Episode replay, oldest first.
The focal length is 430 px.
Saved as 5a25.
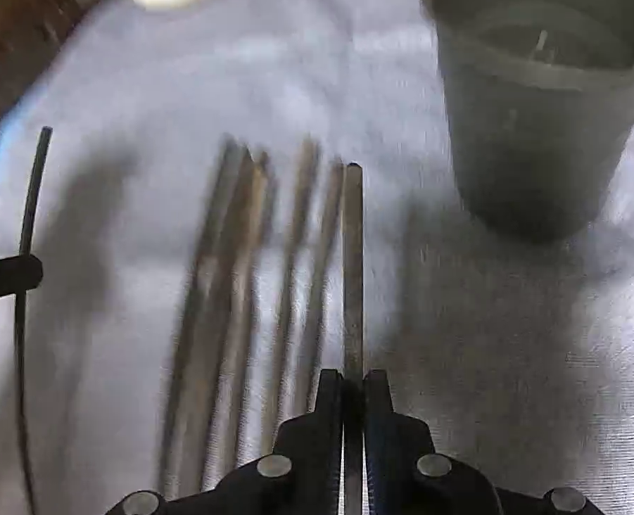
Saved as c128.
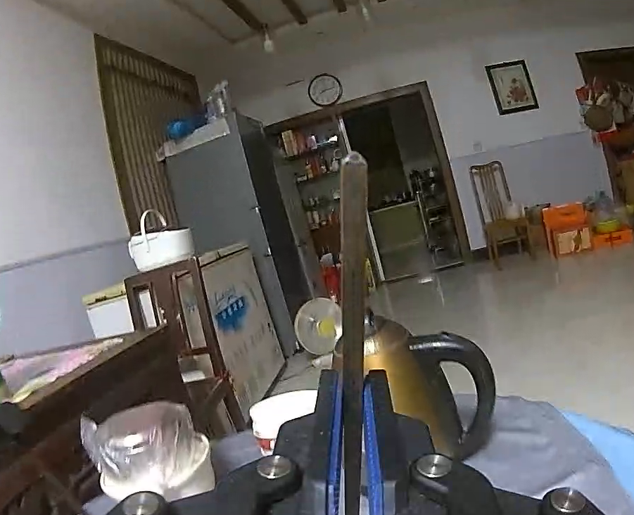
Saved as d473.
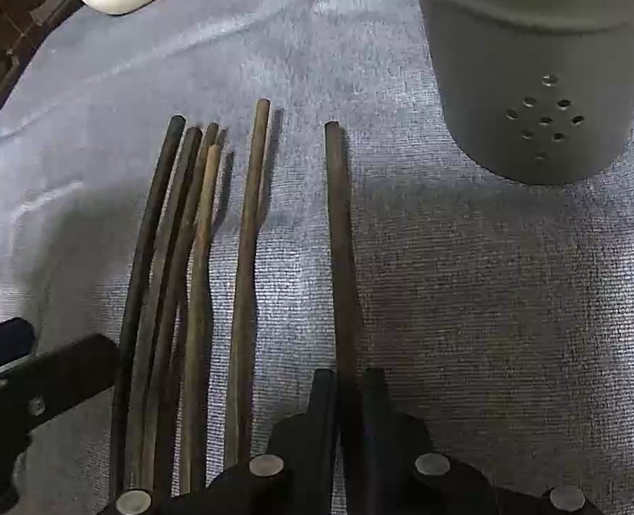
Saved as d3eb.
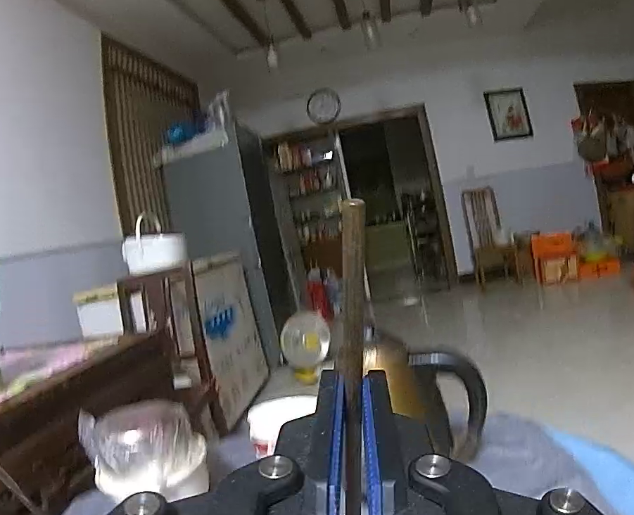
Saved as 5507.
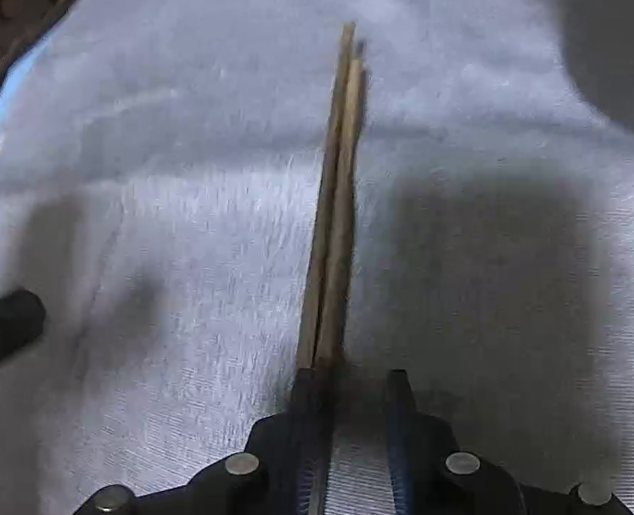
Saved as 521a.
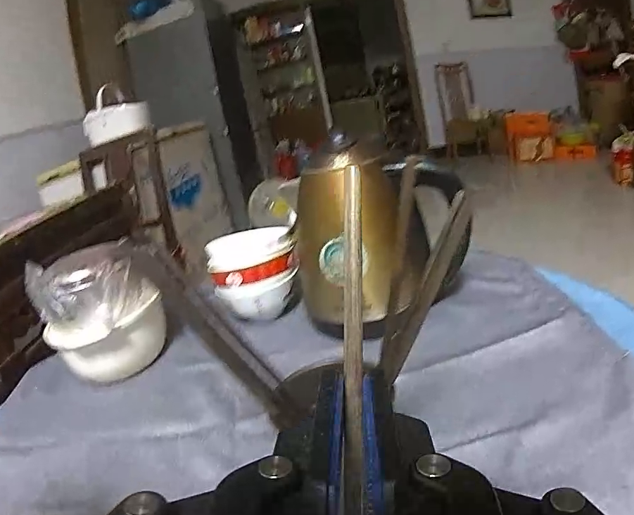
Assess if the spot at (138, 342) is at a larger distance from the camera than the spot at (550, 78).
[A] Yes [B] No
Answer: [B]
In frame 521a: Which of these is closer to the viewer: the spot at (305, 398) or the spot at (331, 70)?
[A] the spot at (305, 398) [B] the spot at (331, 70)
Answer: [A]
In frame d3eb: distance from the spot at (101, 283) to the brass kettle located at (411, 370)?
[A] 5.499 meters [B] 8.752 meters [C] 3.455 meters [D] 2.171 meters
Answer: [D]
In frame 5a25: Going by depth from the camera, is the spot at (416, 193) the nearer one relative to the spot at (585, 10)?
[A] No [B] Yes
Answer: [A]
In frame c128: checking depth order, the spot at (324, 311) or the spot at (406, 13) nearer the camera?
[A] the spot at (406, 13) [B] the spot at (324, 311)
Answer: [B]
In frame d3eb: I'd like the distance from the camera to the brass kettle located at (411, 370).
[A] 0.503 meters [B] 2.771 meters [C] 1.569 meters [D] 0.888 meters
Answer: [A]
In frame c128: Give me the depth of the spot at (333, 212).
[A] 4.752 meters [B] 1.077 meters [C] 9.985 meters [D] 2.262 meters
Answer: [A]
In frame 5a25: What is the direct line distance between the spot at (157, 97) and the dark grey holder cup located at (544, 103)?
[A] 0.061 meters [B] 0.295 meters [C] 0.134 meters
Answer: [B]
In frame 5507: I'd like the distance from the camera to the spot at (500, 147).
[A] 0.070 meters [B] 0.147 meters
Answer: [B]
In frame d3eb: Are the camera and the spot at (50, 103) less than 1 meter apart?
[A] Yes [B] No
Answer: [B]
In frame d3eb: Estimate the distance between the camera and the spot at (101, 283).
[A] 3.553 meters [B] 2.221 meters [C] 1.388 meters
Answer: [B]
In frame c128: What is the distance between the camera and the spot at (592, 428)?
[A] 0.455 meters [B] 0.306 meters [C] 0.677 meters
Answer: [A]
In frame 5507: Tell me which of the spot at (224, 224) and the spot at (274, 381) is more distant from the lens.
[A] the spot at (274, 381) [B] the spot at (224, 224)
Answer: [B]
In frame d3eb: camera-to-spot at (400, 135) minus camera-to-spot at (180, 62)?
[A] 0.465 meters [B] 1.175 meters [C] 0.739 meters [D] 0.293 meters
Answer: [B]
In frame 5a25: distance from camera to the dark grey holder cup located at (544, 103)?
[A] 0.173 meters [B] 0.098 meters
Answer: [B]
